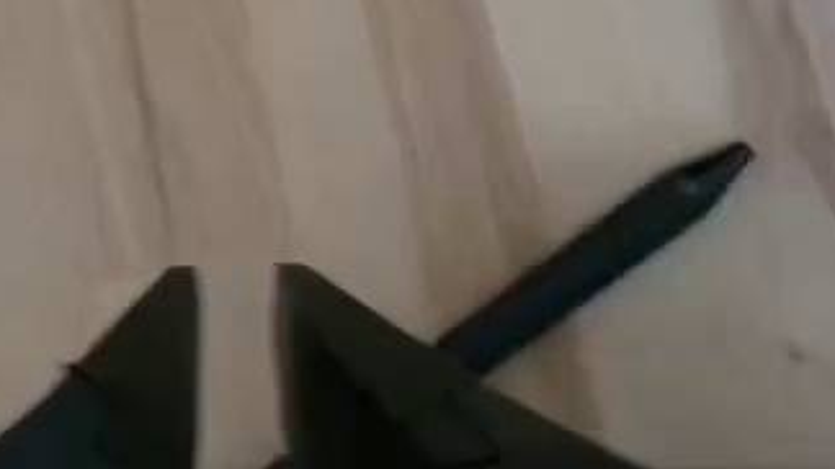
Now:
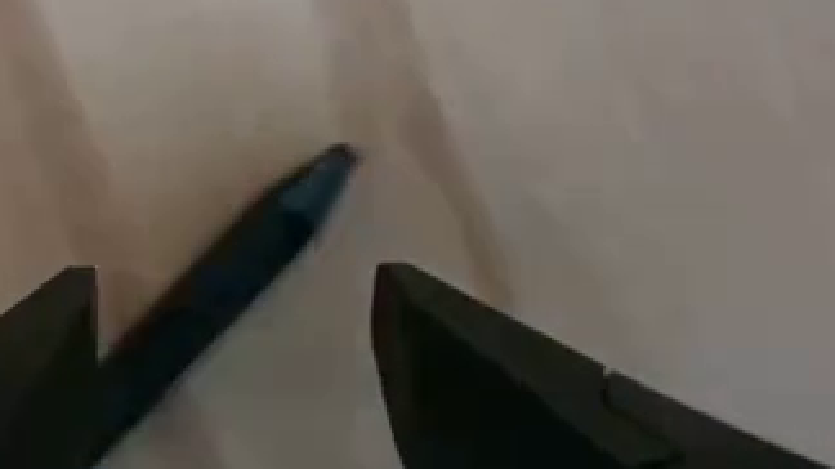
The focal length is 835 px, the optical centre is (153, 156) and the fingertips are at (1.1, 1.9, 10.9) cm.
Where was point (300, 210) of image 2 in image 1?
[692, 193]
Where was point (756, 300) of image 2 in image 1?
out of view
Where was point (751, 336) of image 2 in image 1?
out of view
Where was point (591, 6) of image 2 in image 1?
out of view
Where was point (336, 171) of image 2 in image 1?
[730, 167]
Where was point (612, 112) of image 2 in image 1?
out of view
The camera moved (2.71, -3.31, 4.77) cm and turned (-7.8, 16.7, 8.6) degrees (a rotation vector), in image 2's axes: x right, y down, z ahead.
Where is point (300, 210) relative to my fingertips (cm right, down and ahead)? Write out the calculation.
Same point in image 1: (692, 193)
Lens distortion: small
With the camera's turn undone = (692, 193) rotated by (7.8, -16.7, -8.6) degrees = (390, 26)
Shift in y = 26 - 210 = -184 px
Pixels from centre = 26 - 156 = -130 px
Depth = (focal length * move down - pixels from centre * move ahead) / shift = (835 * (-3.31) - (-130) * 4.77) / (-184) = (-2763.85 - (-620.1)) / (-184) = -2143.75 / (-184) = 11.7 cm
Right of the camera = (x - centre x) * depth / focal length = (300 - 153) * 11.7 / 835 = 2.1 cm
Down from the camera = (y - centre y) * depth / focal length = (210 - 156) * 11.7 / 835 = 0.8 cm
Offset = (right, down, depth) - fingertips = (2.1, 0.8, 11.7) - (1.1, 1.9, 10.9) = (1.0, -1.1, 0.8) cm
Would closing now pinch that exact spot? maybe
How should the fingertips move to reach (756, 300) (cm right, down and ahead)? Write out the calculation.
Same point in image 1: out of view, so can't triangulate
Depth by eye ~ 11.4 cm
Right of the camera = (x - centre x) * depth / focal length = (756 - 153) * 11.4 / 835 = 8.2 cm
Down from the camera = (y - centre y) * depth / focal length = (300 - 156) * 11.4 / 835 = 2.0 cm
Offset = (right, down, depth) - fingertips = (8.2, 2.0, 11.4) - (1.1, 1.9, 10.9) = (7.1, 0.1, 0.5) cm
Would closing now pinch that exact spot? no
